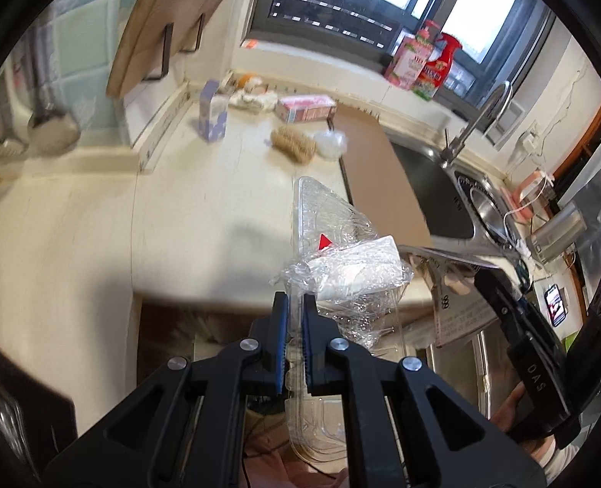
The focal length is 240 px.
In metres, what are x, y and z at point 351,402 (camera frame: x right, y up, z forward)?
(0.014, -0.044, 0.053)

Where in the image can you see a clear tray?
(320, 224)

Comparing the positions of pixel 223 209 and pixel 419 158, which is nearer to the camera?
pixel 223 209

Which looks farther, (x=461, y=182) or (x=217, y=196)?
(x=461, y=182)

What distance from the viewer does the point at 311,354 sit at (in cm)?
7.7

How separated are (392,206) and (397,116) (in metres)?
0.529

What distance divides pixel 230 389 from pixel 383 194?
0.482m

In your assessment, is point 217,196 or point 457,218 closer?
point 217,196

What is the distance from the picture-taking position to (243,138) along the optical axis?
1.478 ft

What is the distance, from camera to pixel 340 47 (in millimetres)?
650

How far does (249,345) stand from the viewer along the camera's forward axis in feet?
0.252

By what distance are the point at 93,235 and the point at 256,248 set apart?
10.33 inches

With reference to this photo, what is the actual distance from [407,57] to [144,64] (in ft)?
2.723

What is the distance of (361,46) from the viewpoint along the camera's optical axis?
2.129 feet

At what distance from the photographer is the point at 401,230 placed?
16.87 inches

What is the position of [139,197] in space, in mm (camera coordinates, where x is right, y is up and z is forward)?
(-260, 74, 313)

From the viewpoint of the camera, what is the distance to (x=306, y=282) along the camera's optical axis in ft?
0.436

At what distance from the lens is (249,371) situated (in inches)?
2.71
